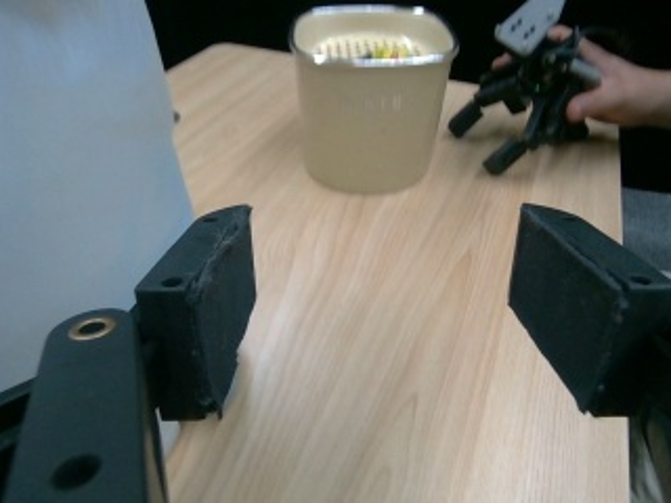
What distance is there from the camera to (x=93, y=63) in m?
0.14

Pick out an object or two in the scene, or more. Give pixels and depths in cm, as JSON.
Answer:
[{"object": "pot", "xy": [372, 99], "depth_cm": 36.4}, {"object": "rice cooker", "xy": [24, 177], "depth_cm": 12.4}]

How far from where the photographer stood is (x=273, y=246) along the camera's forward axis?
1.265ft

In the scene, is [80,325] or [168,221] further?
[168,221]

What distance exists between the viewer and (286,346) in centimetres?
31.2

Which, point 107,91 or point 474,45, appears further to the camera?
point 474,45

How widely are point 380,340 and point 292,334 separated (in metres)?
0.06

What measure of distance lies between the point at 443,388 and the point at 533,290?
0.21m

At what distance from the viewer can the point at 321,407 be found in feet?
0.92

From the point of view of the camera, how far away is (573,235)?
0.291 feet

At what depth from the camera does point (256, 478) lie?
0.25m

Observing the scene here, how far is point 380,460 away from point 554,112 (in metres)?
0.35

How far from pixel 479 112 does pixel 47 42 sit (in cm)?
44.9

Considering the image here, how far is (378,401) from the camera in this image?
0.929 feet

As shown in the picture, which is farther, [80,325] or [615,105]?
[615,105]

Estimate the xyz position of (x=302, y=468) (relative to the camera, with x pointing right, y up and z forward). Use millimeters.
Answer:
(-18, -122, 254)

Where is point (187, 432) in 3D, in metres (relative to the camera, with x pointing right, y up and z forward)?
(-0.087, -0.107, 0.269)

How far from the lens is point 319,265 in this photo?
369 mm
